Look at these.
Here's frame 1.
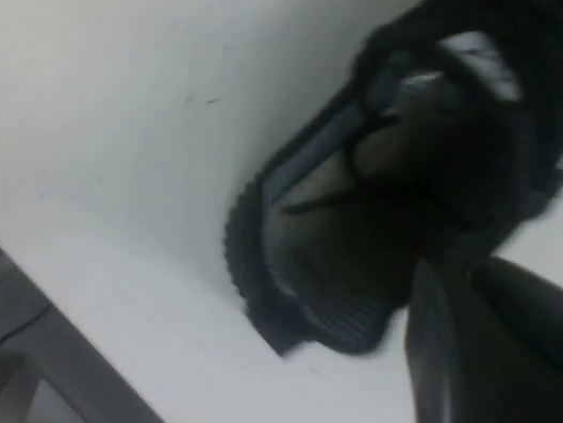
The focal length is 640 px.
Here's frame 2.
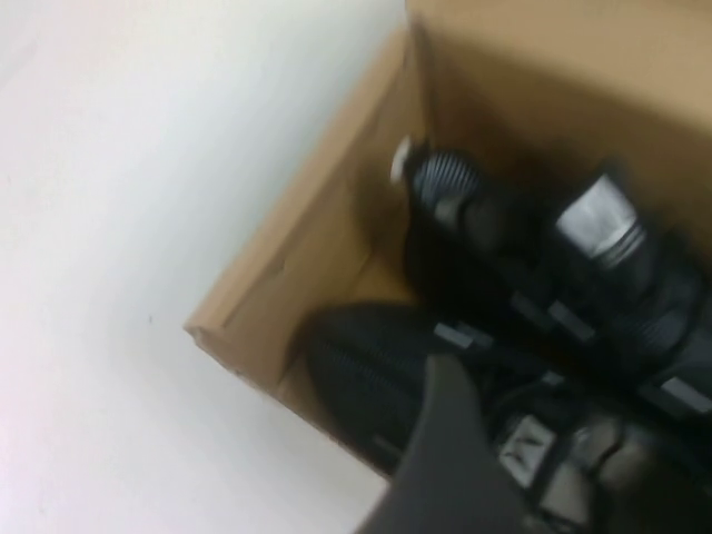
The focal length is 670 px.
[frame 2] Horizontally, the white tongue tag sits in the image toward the right.
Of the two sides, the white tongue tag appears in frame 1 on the right.
